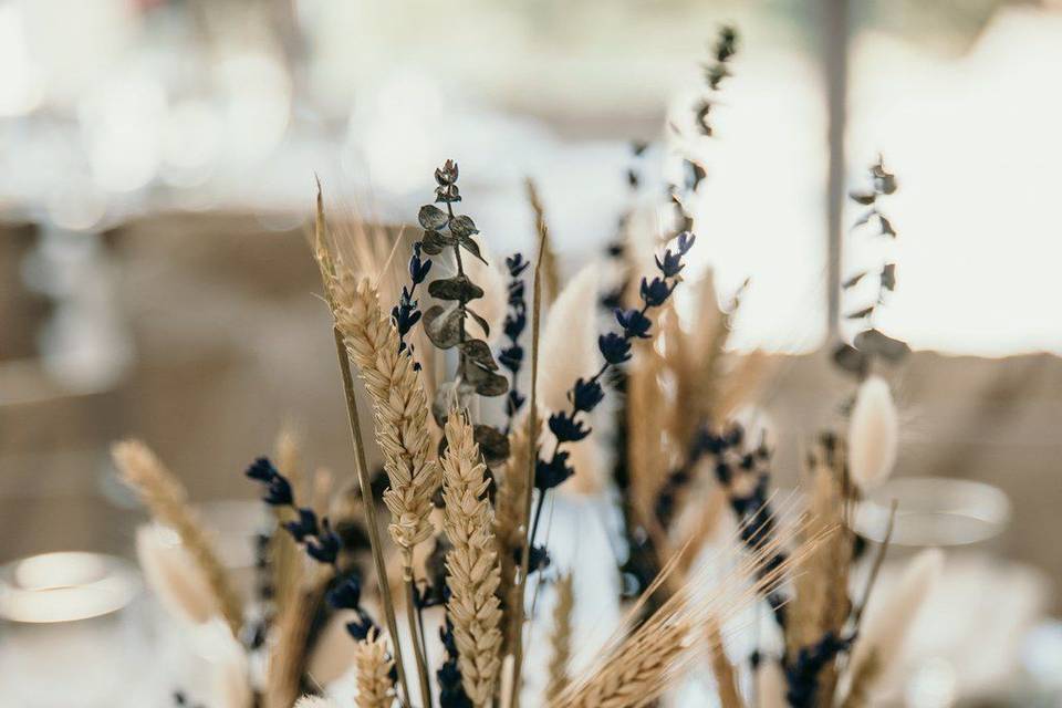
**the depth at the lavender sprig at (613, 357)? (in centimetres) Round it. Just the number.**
49

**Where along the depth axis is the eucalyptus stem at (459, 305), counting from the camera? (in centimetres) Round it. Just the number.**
48

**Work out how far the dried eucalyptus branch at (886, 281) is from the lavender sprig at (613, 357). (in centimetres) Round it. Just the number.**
11

